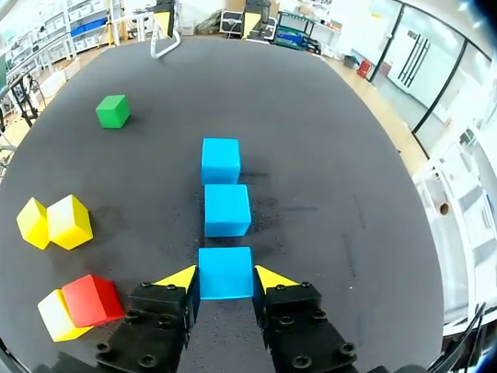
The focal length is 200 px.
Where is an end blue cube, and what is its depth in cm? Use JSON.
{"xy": [220, 158], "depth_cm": 14.6}
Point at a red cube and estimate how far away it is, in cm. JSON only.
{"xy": [91, 297], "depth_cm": 8.3}
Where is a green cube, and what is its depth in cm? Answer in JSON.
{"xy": [113, 111], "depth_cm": 17.3}
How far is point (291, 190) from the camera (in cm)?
17.0
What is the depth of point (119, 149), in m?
0.17
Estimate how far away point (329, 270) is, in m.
0.14
